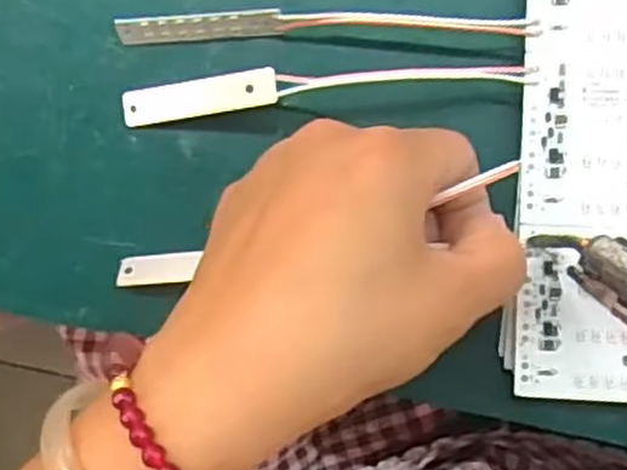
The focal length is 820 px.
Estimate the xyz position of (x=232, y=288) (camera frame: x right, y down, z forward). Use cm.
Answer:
(-2.2, 1.4, 22.1)

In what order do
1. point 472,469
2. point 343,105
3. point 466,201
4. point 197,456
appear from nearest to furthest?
1. point 197,456
2. point 466,201
3. point 343,105
4. point 472,469

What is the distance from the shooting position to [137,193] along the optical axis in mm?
300

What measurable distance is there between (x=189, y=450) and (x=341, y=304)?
0.174 ft

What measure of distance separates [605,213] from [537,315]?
0.132ft

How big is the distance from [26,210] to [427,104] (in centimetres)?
15.2

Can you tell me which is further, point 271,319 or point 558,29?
point 558,29

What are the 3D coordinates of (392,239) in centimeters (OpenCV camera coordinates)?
(2.1, 0.1, 22.0)

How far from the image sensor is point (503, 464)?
0.350 meters

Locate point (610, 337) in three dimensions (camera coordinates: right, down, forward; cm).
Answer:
(9.8, 3.4, 27.5)

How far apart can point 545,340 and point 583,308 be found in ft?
0.055

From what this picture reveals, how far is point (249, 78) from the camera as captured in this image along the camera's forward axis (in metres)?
0.278

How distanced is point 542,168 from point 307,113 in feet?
0.273

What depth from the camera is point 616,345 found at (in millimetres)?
275

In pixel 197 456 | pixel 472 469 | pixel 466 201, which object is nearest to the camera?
pixel 197 456

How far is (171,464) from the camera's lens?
20.8 cm

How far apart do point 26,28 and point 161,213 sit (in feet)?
0.282

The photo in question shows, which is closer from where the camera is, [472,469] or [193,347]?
[193,347]

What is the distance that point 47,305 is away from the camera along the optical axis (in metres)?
0.303

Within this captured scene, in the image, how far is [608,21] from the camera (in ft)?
0.892

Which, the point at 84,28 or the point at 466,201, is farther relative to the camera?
the point at 84,28

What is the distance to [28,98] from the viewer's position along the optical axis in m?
0.302

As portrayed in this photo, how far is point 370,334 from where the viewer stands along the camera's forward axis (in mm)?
216
